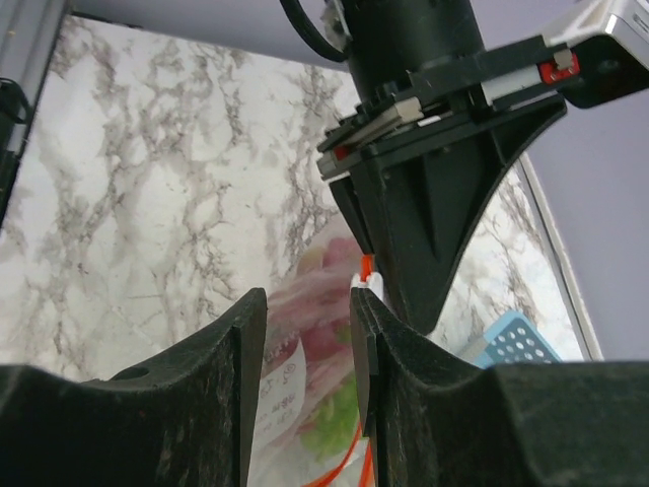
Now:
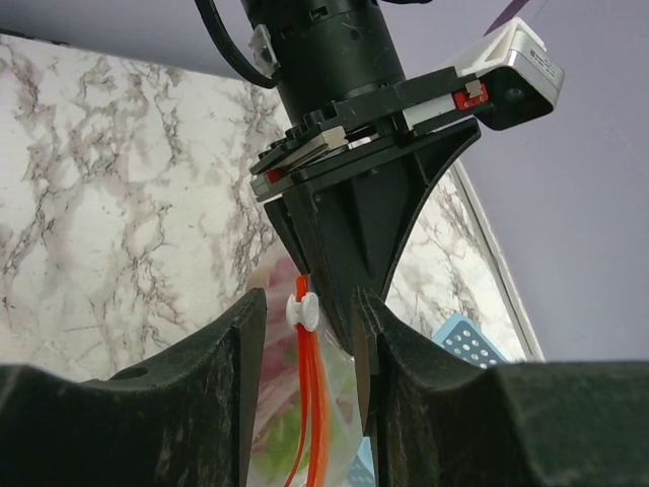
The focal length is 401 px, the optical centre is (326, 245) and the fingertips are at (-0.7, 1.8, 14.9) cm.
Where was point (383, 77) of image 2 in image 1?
[462, 48]
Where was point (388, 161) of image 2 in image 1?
[463, 139]
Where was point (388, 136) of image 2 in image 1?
[464, 112]
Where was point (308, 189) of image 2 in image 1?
[378, 165]
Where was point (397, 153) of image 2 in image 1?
[472, 130]
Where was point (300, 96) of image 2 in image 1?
[371, 70]
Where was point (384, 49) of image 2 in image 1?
[464, 17]
